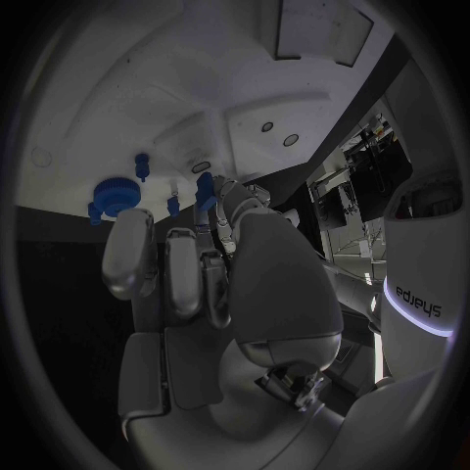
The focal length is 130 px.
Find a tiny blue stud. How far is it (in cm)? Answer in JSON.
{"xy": [142, 170], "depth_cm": 10.3}
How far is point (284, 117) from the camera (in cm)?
10.7
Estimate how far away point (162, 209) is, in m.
0.234
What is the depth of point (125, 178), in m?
0.117
